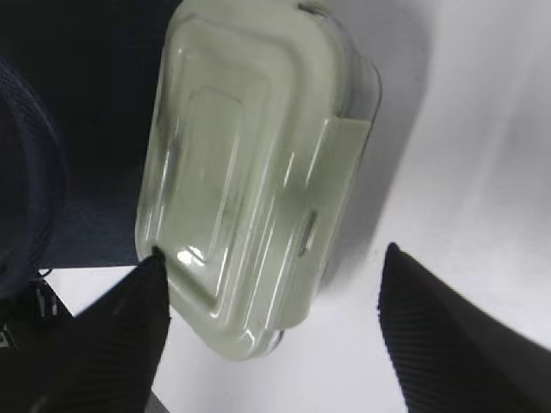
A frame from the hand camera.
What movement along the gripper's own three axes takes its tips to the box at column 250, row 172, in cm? Left 0.7 cm, then up 1.5 cm, then forward 4.5 cm.
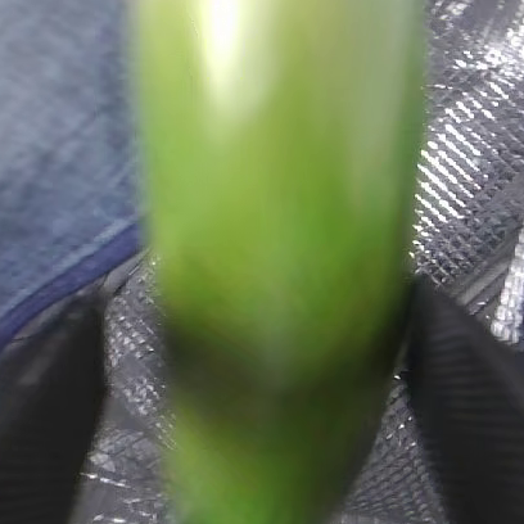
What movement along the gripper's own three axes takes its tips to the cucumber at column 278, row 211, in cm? Right 0.3 cm, then up 3.7 cm, then back 2.3 cm.
